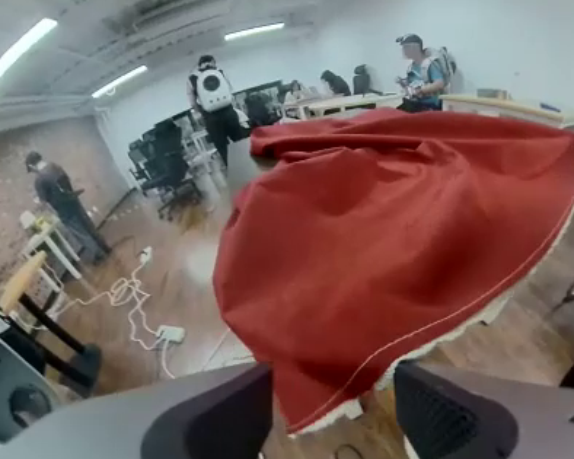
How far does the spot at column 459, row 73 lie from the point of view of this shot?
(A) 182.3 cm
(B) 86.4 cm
A

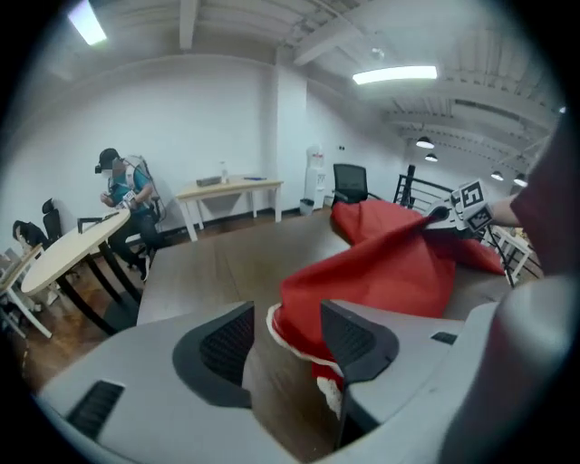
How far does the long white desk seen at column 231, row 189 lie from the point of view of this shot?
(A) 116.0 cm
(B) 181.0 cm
A

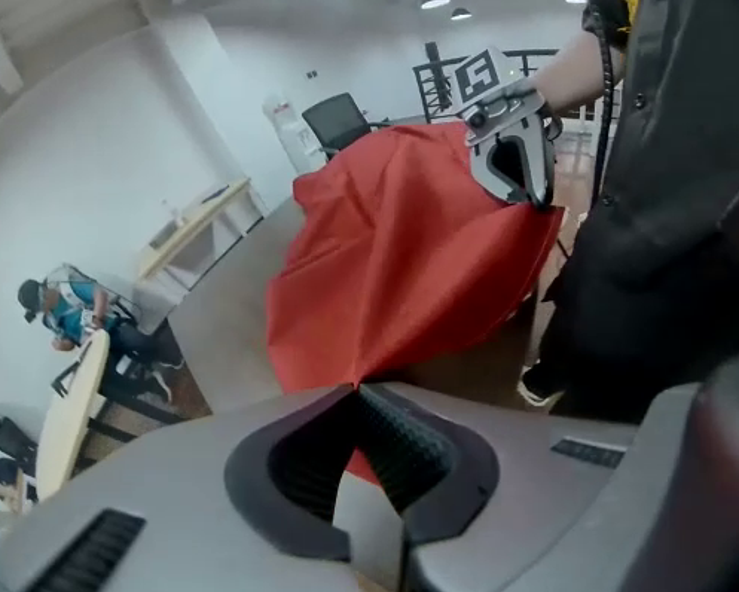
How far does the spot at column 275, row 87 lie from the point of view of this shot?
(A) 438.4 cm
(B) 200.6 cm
B

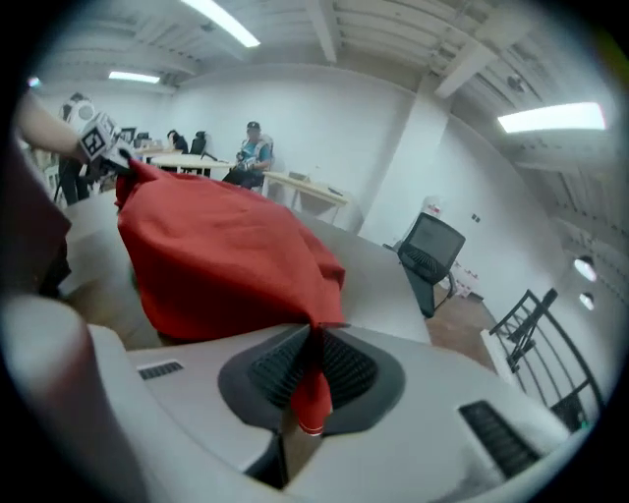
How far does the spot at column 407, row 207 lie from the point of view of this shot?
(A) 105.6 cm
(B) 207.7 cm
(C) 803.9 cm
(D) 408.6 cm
B

